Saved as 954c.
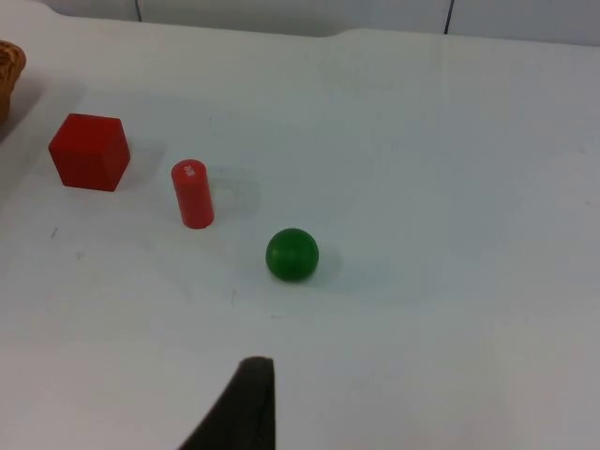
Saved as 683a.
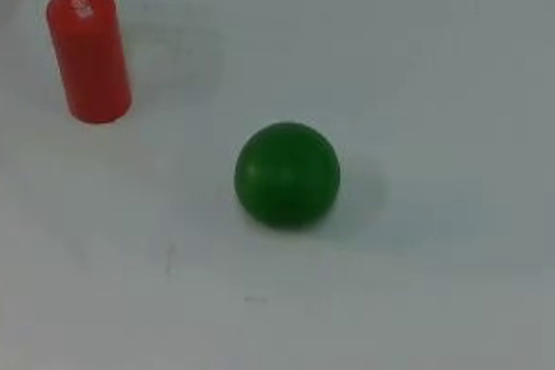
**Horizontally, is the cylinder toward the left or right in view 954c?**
Left.

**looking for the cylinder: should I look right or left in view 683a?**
Left.

